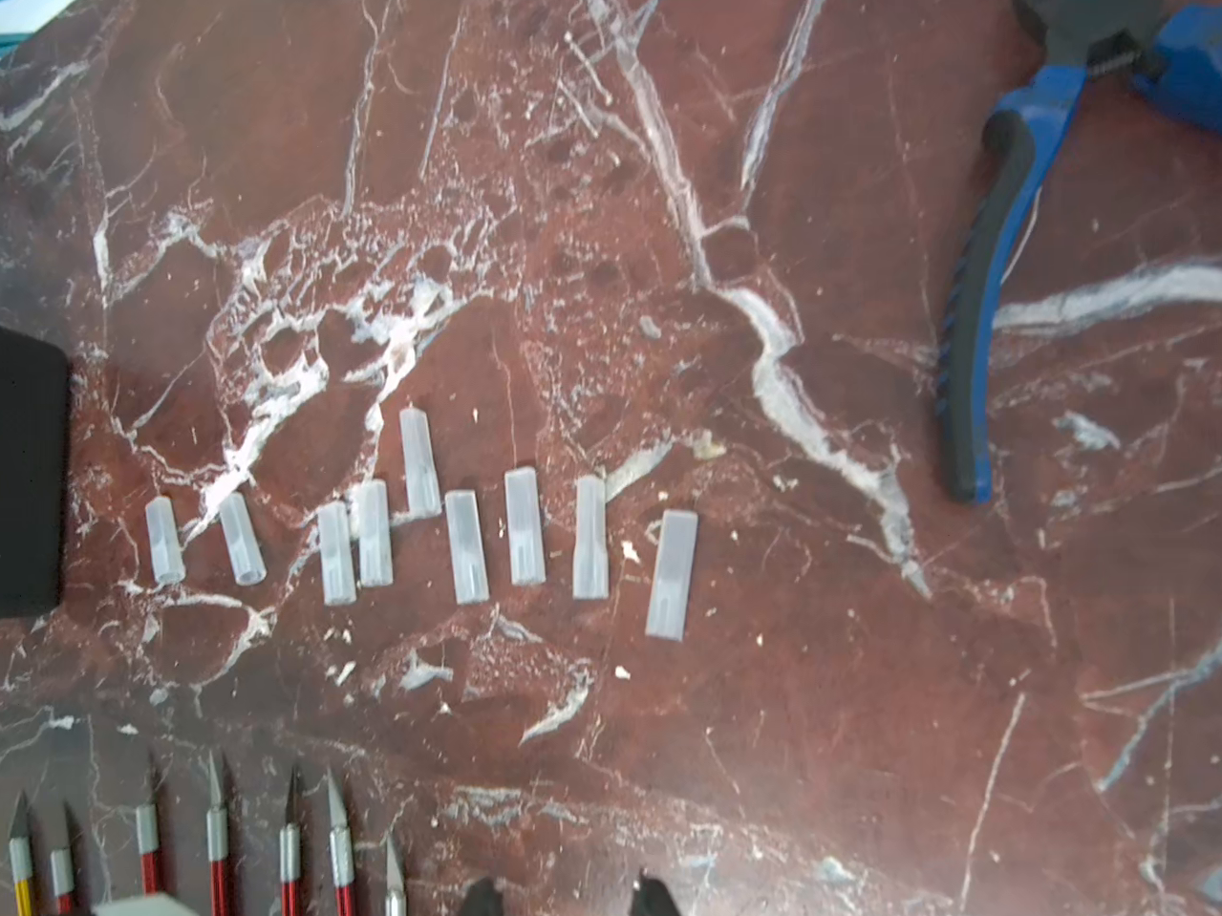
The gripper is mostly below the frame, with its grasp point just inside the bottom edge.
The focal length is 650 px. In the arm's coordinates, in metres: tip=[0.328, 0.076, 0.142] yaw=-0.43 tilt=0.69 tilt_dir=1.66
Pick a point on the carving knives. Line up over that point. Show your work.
Carving knives: pixel (218, 905)
Where the gripper would land: (713, 757)
Offset right in the picture ≈ -0.220 m
Offset up in the picture ≈ -0.077 m
Picture right, in the arm's axes = (cos(yaw), sin(yaw)) = (cos(-0.43), sin(-0.43)) = (0.909, -0.417)
Picture up, in the arm's axes = (-sin(yaw), cos(yaw)) = (0.417, 0.909)
Move = offset right × picture right + offset up × picture up = -0.220 × (0.909, -0.417) + (-0.077) × (0.417, 0.909) = (-0.232, 0.022) m
Target = tip + move = (0.328, 0.076) + (-0.232, 0.022) = (0.096, 0.098) m
Length of the move = √((-0.232)² + 0.022²) = 0.233 m
Lined up already (within 0.02 m)? 0.233 ≥ 0.02, so no
